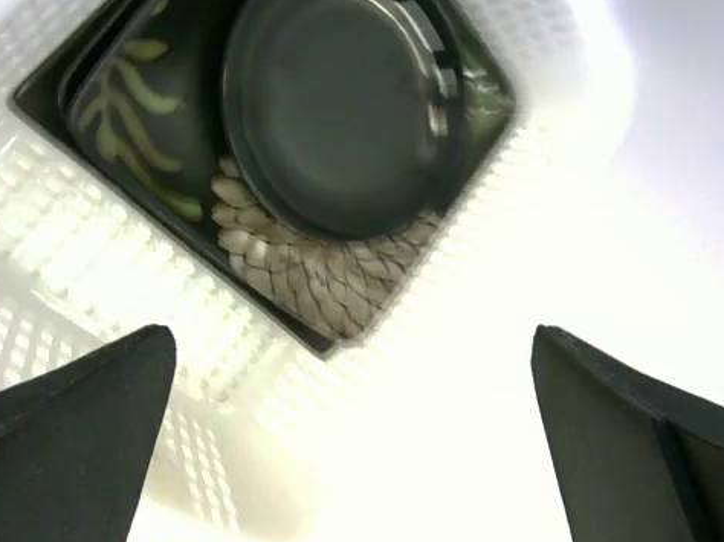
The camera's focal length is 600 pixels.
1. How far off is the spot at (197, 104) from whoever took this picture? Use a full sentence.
The depth of the spot at (197, 104) is 282 mm.
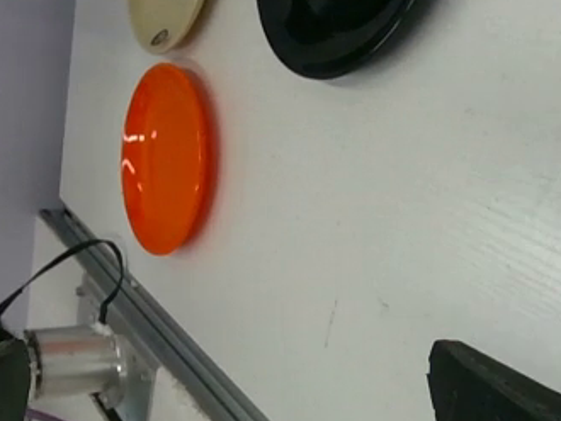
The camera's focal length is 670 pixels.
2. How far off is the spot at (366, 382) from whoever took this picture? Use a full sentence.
The depth of the spot at (366, 382) is 352 mm.
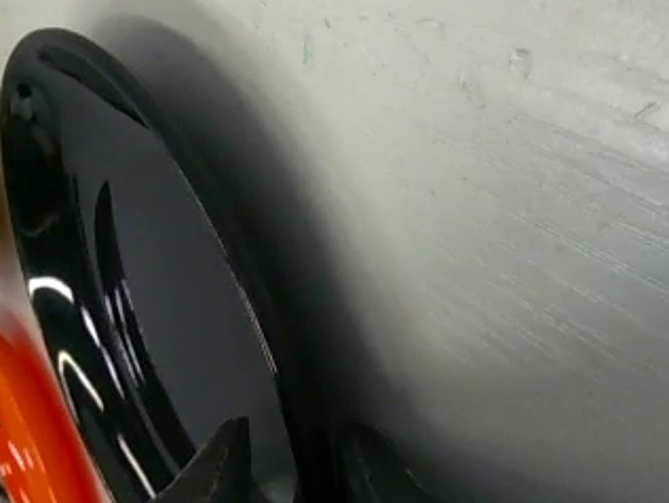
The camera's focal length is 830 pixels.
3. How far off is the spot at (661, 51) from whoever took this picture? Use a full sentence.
The depth of the spot at (661, 51) is 81 mm.
